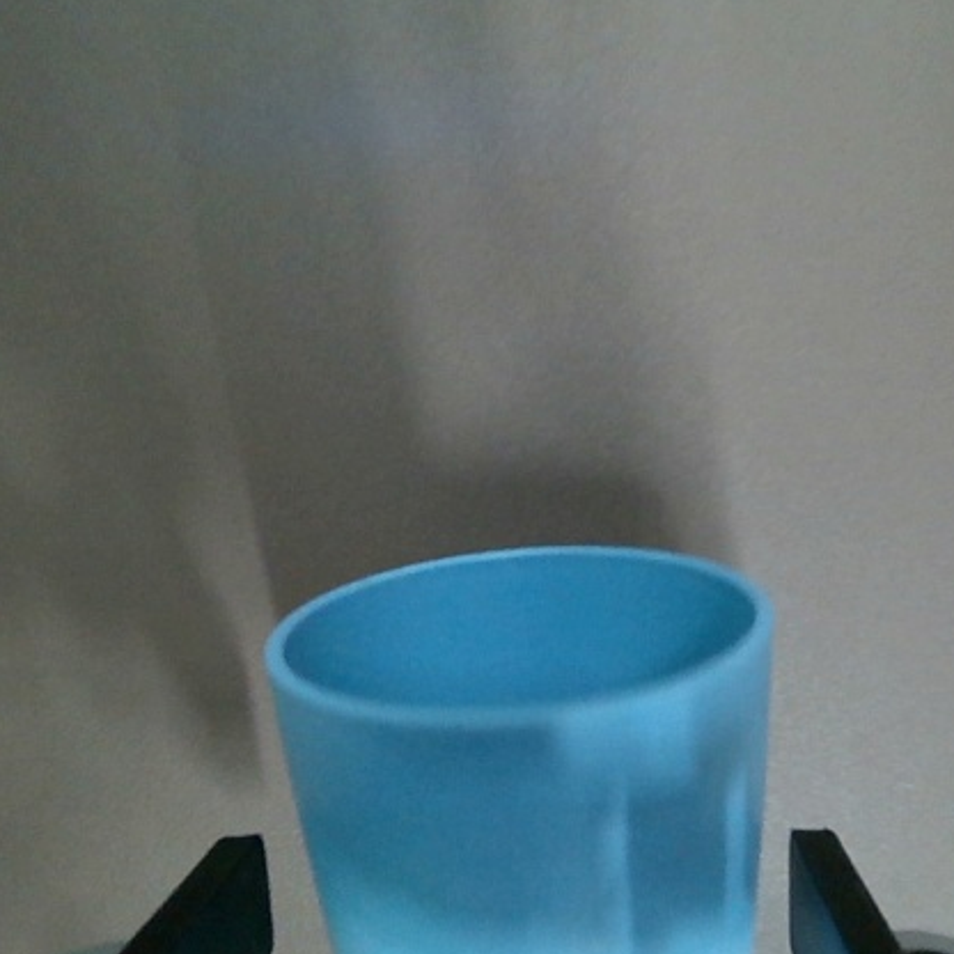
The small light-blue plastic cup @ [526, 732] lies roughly 5.8cm from the fingertips.
